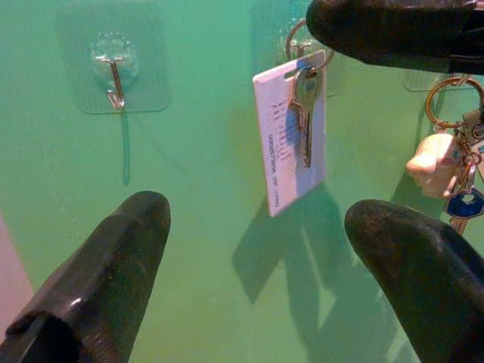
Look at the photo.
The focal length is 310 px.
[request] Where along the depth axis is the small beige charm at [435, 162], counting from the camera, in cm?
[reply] 17.5 centimetres.
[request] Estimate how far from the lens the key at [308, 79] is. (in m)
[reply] 0.152 metres.
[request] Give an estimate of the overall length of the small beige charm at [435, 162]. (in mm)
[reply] 37 millimetres.
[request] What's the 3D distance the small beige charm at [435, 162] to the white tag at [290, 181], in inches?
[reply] 3.3 inches.
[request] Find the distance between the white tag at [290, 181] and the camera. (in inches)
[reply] 7.0 inches.
